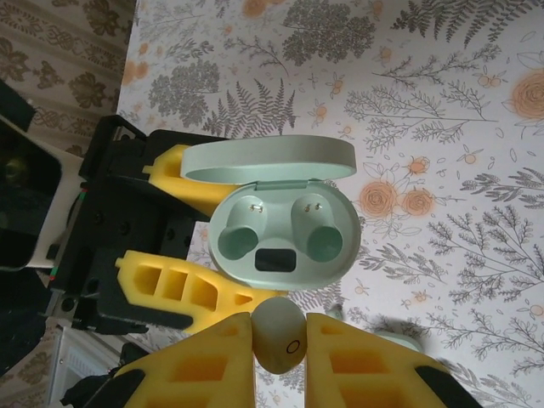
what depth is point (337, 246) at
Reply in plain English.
Close to 11.6 cm.
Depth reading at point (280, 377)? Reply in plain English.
Roughly 41.9 cm.
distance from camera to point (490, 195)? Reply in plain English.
Estimated at 31.5 cm.
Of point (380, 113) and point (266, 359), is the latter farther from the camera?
no
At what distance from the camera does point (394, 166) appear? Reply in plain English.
Approximately 36.2 cm.
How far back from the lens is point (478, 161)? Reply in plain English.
Depth: 32.2 cm.
